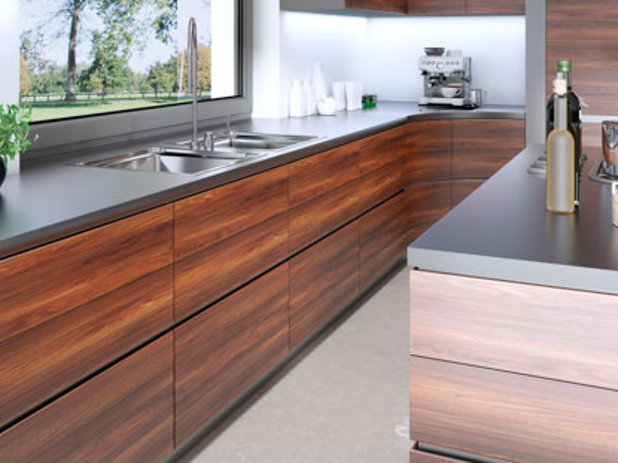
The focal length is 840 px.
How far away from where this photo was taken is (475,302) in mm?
1711

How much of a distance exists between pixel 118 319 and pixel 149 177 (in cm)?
52

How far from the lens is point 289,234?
3296mm

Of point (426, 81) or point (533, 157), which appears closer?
point (533, 157)

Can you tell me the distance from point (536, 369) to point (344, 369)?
1.78 metres

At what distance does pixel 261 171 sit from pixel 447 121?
8.05 feet

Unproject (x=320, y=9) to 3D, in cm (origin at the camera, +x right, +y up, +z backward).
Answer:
(6, 120, -450)

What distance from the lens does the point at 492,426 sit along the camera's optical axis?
173cm

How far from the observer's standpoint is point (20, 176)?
2629 millimetres

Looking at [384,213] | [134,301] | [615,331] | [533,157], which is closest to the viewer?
[615,331]

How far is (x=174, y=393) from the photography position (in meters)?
2.50

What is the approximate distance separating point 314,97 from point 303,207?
165 centimetres

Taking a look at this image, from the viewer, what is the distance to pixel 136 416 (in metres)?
2.30

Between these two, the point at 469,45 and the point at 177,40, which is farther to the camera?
the point at 469,45

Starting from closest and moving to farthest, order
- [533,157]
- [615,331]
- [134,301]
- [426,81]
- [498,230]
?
[615,331], [498,230], [134,301], [533,157], [426,81]

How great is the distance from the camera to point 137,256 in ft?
7.32

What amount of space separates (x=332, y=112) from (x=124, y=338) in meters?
3.05

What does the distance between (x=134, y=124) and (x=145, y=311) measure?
4.63 feet

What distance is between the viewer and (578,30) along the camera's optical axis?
489 centimetres

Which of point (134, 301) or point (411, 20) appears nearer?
point (134, 301)

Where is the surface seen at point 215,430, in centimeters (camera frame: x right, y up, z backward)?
(-32, -66, -285)

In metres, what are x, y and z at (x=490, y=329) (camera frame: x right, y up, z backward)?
(0.35, -0.19, -1.70)

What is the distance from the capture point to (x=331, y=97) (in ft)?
16.8
